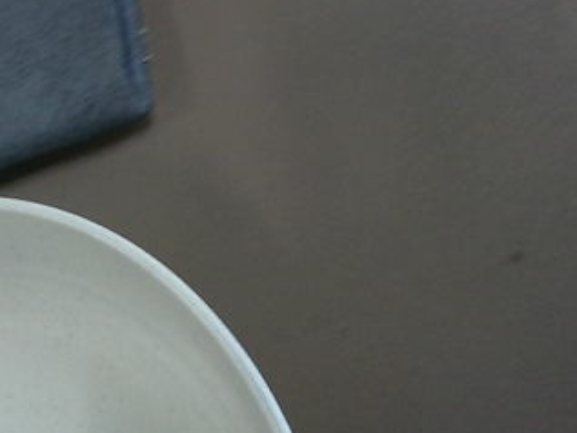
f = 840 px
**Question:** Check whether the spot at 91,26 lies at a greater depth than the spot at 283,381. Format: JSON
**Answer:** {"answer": true}

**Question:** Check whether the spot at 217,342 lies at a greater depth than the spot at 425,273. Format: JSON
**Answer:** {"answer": false}

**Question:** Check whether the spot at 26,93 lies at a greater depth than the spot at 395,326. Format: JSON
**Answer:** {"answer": true}

